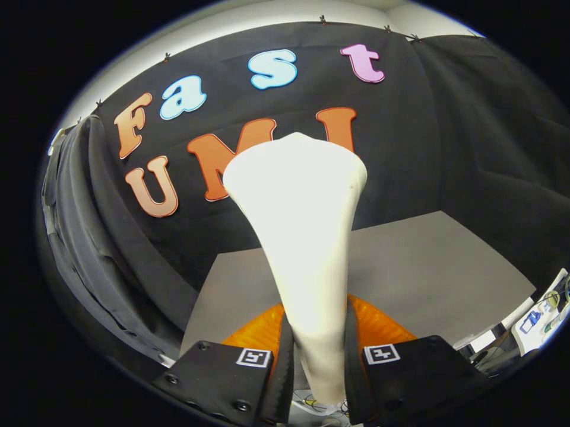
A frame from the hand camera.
Operator: Say which is nearer to the lens: the point at (453, 294) or the spot at (301, 236).
Robot: the spot at (301, 236)
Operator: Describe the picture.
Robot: A fisheye view shows a gripper holding a tall white object in front of a grey table and a black curtain with colourful letters on it.
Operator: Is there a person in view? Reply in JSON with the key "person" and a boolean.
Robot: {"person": false}
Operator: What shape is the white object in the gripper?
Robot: Long, wider at the top
